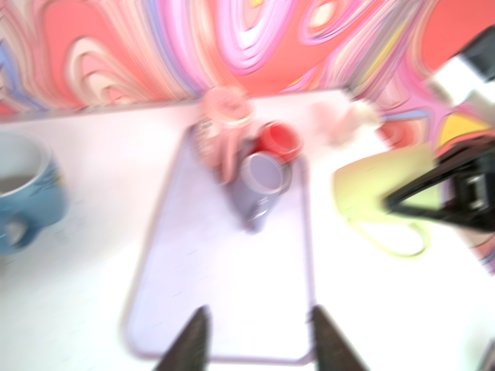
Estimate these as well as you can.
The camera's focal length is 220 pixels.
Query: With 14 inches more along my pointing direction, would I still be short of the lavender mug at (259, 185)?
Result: no
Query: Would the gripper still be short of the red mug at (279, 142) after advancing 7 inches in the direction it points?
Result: yes
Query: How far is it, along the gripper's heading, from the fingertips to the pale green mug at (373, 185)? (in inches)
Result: The axial distance from the jaws to the pale green mug at (373, 185) is 6.0 inches.
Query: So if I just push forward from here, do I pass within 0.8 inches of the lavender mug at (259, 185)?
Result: no
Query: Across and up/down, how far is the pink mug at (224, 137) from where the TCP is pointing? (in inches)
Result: Pointing the fingers straight at the pink mug at (224, 137) calls for a shift of 2.1 inches left and 0.2 inches up.
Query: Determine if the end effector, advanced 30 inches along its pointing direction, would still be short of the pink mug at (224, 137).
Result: no
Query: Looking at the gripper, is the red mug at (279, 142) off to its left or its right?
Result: Relative to the gripper, the red mug at (279, 142) is on the right.
